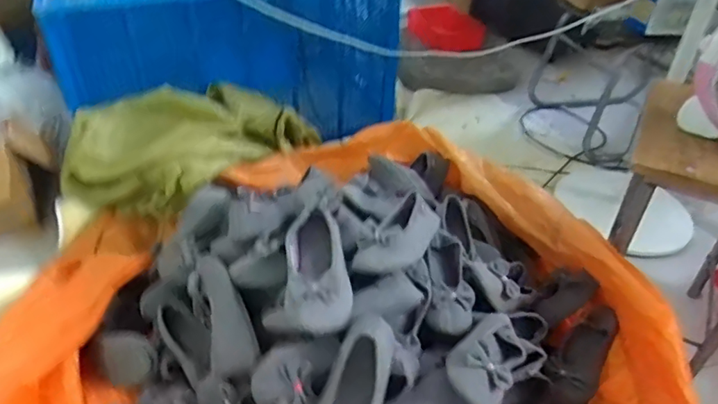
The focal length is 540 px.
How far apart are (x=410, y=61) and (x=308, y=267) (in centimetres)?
153.8

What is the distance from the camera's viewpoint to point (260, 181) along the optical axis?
1360 mm

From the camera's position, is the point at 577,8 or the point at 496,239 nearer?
the point at 496,239

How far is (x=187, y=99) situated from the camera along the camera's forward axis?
142.7cm

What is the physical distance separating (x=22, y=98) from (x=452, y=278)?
1.233m

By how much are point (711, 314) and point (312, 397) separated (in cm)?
111.3

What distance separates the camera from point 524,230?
1.210 m

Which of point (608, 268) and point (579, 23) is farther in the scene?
point (579, 23)

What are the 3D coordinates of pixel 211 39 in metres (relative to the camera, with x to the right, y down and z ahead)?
(-0.430, -0.474, 1.566)

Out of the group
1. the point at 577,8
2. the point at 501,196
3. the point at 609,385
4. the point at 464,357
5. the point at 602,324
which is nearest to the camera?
the point at 464,357

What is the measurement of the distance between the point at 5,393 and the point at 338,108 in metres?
1.258

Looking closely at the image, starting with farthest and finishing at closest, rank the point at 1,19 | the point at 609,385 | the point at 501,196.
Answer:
1. the point at 1,19
2. the point at 501,196
3. the point at 609,385

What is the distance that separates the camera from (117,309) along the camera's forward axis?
1.126m

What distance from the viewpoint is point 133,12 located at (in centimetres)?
144.9

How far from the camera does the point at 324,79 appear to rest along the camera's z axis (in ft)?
5.840

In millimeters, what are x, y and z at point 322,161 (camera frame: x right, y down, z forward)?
(-91, -101, 1342)

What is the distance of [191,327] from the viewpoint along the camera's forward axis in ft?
3.286

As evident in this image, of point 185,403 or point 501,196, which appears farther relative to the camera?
point 501,196

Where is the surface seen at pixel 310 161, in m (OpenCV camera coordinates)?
(-0.120, -0.101, 1.337)

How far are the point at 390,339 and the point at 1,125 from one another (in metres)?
1.162

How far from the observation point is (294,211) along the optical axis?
3.312 feet

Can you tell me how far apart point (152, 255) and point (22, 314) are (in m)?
0.266

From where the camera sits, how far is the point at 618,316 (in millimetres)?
1061
